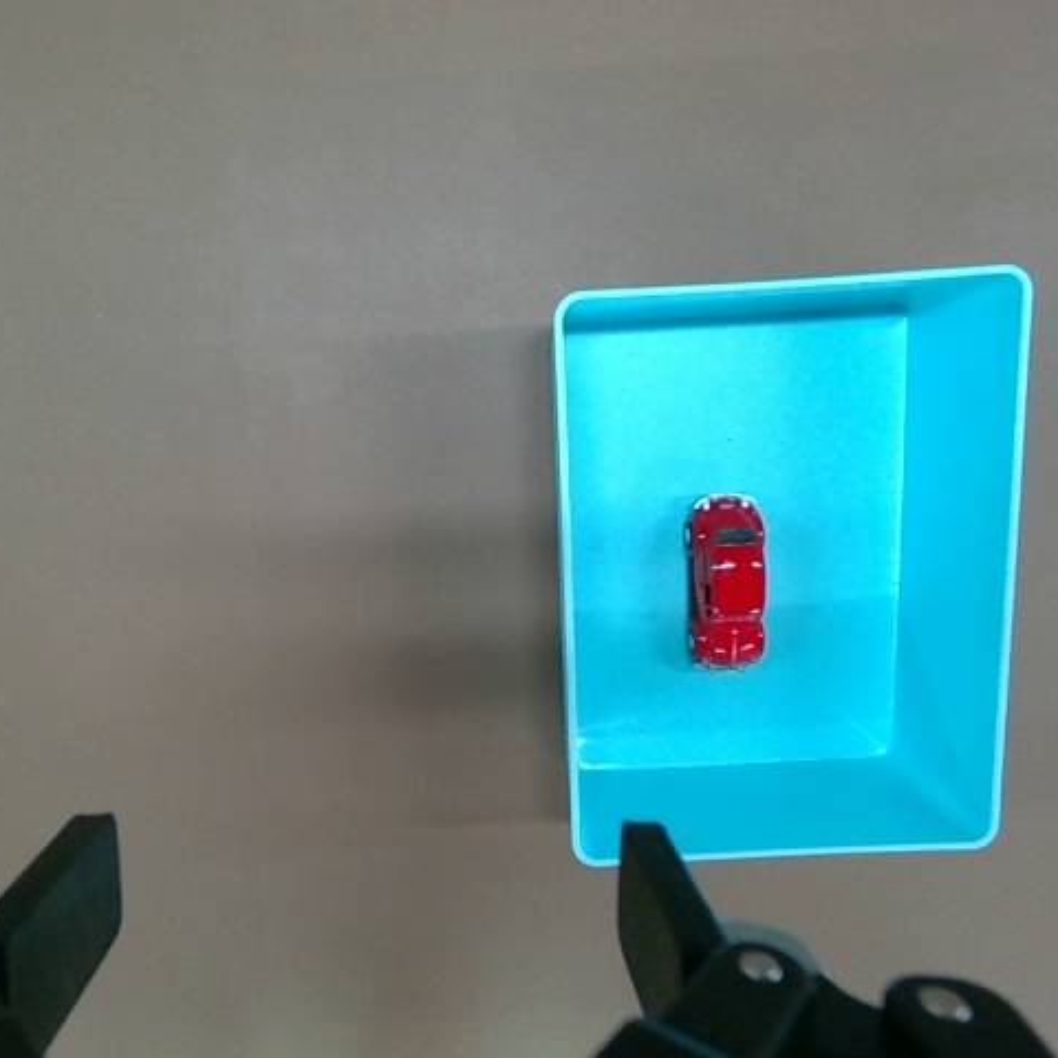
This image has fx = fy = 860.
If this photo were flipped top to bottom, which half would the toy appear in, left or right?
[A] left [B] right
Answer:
B
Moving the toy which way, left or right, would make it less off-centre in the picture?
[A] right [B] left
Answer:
B
